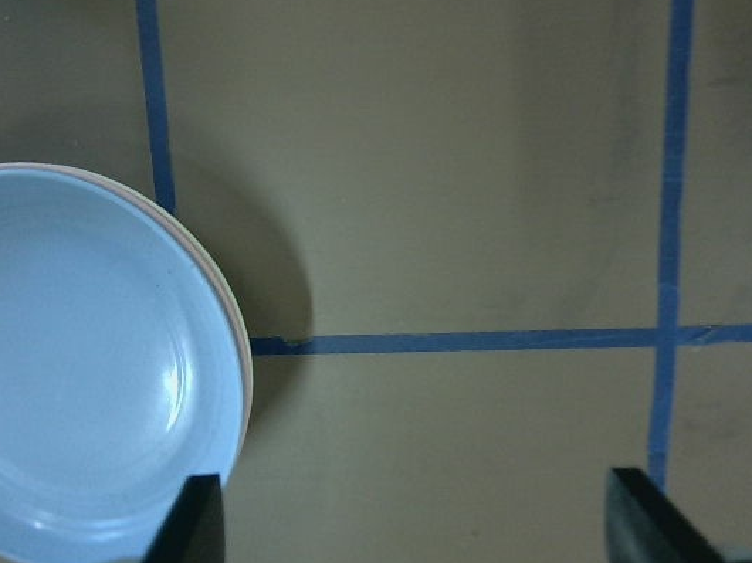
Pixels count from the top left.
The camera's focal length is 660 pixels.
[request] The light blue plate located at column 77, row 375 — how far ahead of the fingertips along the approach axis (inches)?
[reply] 7.9
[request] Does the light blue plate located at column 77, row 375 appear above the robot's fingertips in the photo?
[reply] yes
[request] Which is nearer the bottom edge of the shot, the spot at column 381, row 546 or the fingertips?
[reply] the spot at column 381, row 546
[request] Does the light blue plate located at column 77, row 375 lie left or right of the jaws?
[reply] left
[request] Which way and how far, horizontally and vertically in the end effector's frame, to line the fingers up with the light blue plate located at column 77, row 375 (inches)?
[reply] 6.7 left; 1.3 down
